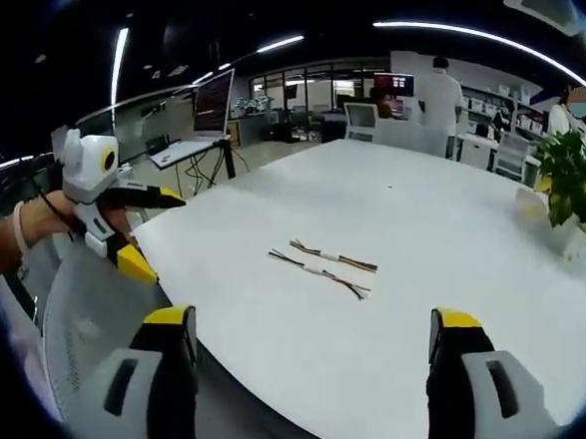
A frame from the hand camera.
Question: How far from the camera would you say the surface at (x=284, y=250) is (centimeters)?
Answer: about 38.1 centimeters

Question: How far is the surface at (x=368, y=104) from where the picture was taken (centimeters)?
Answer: about 210.2 centimeters

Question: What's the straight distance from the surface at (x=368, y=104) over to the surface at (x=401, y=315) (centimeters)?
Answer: about 250.0 centimeters

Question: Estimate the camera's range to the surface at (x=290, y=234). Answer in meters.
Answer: about 0.422 meters

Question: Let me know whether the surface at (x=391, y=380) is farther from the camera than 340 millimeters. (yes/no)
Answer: no

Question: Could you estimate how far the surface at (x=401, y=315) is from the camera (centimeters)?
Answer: about 23.5 centimeters

